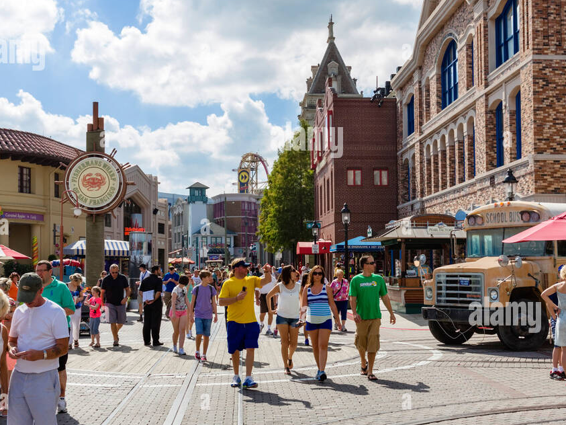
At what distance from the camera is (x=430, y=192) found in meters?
38.6

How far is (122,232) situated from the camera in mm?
66456

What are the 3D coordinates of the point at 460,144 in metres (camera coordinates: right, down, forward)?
(7.72, -2.95, 32.98)

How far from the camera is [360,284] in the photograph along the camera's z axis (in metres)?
12.4

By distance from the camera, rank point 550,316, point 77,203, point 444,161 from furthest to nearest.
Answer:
1. point 444,161
2. point 77,203
3. point 550,316

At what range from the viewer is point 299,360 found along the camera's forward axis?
15.4m

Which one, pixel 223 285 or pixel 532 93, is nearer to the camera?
pixel 223 285

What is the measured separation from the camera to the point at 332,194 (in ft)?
163

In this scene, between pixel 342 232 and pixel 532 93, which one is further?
pixel 342 232

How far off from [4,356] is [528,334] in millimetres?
11451

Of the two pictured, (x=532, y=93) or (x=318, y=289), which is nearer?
(x=318, y=289)

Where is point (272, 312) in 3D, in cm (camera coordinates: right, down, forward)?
(-26, 247, 1927)

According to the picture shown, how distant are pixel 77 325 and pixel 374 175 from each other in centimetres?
3253

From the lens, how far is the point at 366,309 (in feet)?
40.6

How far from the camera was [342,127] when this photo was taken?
157 ft

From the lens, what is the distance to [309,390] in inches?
452

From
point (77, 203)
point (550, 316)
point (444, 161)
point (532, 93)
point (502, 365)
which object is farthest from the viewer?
point (444, 161)

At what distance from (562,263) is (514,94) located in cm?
1129

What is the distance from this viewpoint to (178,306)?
16.6 metres

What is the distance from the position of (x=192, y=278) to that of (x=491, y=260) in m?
8.20

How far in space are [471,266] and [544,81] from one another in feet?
33.6

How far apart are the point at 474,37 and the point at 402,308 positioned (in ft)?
35.9

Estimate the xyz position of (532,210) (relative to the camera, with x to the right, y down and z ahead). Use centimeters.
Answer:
(518, -3, 1583)
